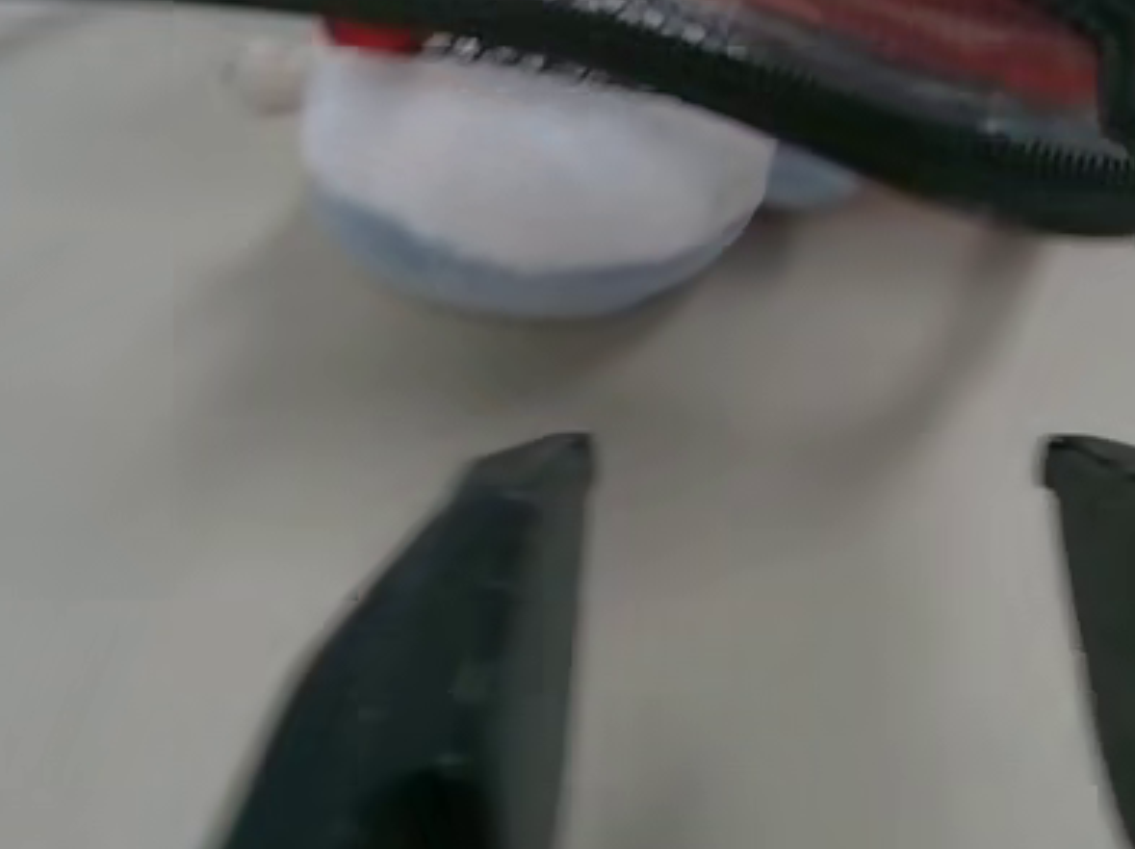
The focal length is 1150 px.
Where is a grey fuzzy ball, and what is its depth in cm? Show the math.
Position in the image: (527, 197)
Edge pixels: (301, 158), (743, 230)
Size in the image = sqrt((743 - 301)^2 + (230 - 158)^2) = 448 px
Actual size: about 6.6 cm
Distance from the camera = focal length * actual size / size in the image = 1150 * 6.6 / 448 = 16.9 cm
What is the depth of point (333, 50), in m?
0.165
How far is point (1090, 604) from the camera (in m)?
0.096
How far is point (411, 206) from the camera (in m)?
0.164
